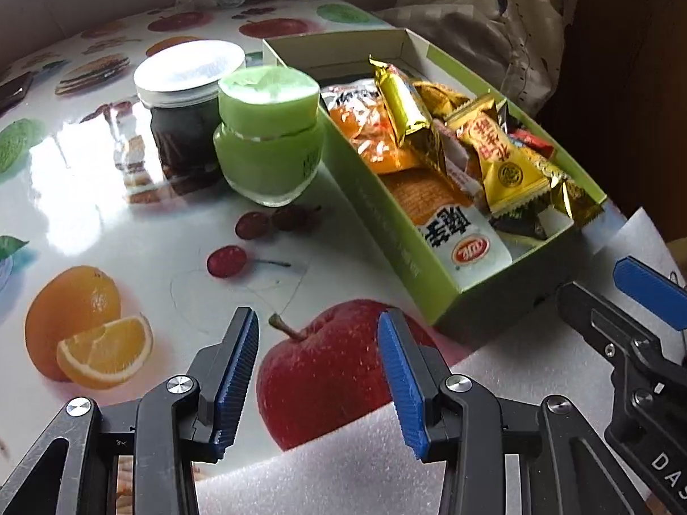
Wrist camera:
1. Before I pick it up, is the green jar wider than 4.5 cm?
yes
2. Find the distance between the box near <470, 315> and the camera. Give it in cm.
The depth is 15.8 cm.
